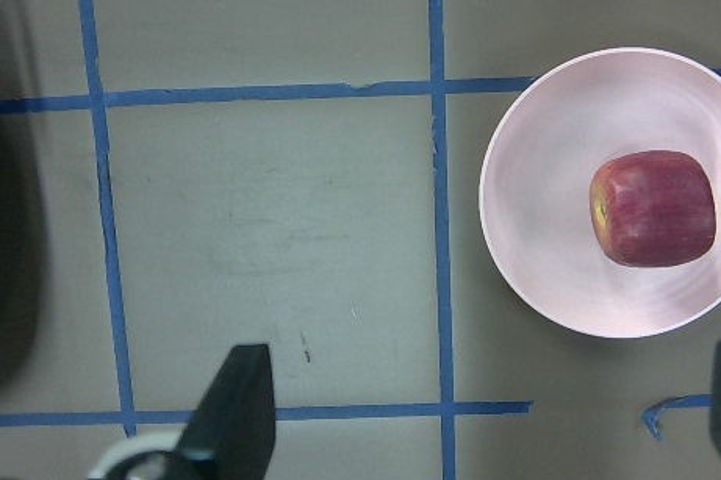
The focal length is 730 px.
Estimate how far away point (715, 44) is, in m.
0.498
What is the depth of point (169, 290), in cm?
52.7
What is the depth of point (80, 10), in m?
0.498
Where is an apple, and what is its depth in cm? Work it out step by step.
Position in the image: (656, 208)
Opposite edges: (590, 208), (713, 208)
Size in pixels = 713 - 590 = 123 px
Real size ~ 7.5 cm
Distance = focal length * real size / size in pixels = 730 * 7.5 / 123 = 44.5 cm
